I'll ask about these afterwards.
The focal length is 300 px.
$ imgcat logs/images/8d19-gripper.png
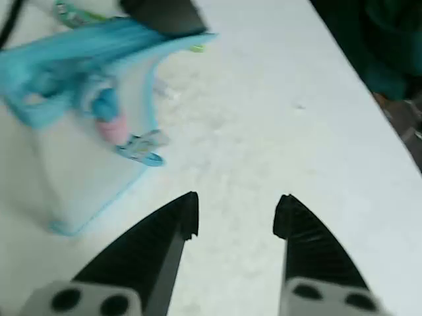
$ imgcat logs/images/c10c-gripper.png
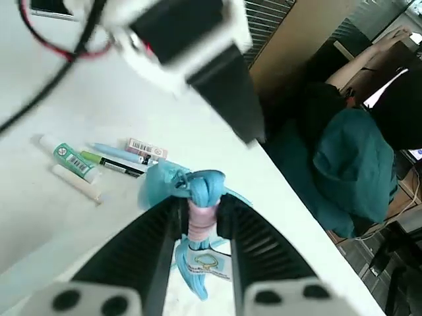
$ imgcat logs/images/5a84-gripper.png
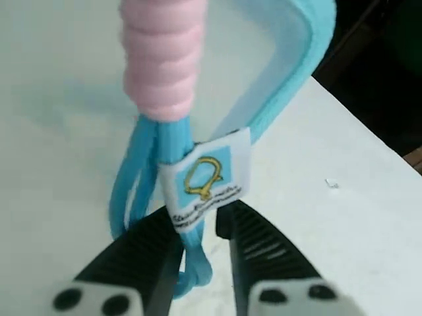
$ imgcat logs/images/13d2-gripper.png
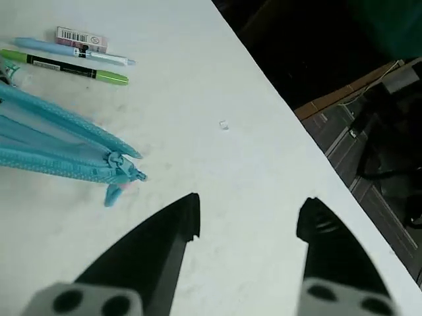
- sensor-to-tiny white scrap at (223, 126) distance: 0.458 m
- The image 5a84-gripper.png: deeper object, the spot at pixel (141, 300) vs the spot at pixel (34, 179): the spot at pixel (34, 179)
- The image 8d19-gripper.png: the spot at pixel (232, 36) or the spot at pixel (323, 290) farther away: the spot at pixel (232, 36)
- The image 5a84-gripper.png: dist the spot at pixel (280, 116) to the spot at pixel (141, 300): 0.320 m
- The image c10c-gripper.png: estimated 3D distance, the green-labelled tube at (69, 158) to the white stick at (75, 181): 0.029 m
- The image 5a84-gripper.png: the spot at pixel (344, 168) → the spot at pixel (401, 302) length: 0.147 m
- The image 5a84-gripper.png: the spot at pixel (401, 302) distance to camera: 0.274 m
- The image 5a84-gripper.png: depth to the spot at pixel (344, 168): 0.354 m
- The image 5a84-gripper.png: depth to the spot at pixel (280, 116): 0.367 m
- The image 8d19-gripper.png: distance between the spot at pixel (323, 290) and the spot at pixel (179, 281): 0.264 m
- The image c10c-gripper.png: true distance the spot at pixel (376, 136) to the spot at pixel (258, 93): 0.748 m
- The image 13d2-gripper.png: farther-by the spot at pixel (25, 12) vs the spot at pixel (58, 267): 0.056 m
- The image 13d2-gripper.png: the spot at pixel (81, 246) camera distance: 0.321 m
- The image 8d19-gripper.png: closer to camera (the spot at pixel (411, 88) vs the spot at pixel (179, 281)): the spot at pixel (179, 281)
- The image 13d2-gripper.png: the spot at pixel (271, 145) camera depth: 0.495 m
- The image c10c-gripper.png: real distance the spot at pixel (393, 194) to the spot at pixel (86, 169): 0.835 m
